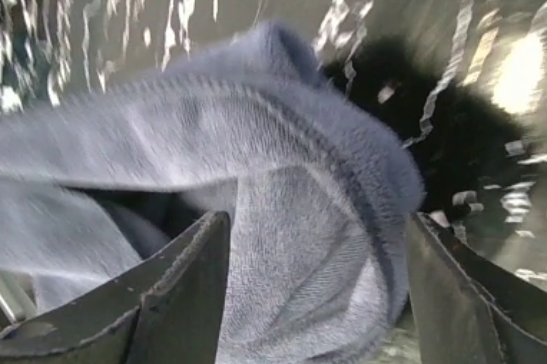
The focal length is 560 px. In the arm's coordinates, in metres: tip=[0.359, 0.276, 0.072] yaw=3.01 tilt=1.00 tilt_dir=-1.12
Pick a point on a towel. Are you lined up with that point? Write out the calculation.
Towel: pixel (241, 131)
Going straight down, the gripper lands at: (349, 216)
Error right in the picture ≈ -0.026 m
Error up in the picture ≈ 0.024 m
Picture right, in the arm's axes = (cos(yaw), sin(yaw)) = (cos(3.01), sin(3.01)) = (-0.991, 0.131)
Picture up, in the arm's axes = (-sin(yaw), cos(yaw)) = (-0.131, -0.991)
Move = error right × picture right + error up × picture up = -0.026 × (-0.991, 0.131) + 0.024 × (-0.131, -0.991) = (0.023, -0.027) m
Goal = tip + move = (0.359, 0.276) + (0.023, -0.027) = (0.382, 0.249) m
Length of the move = √(0.023² + (-0.027)²) = 0.035 m
Lined up (within 0.02 m)? 0.035 ≥ 0.02, so no
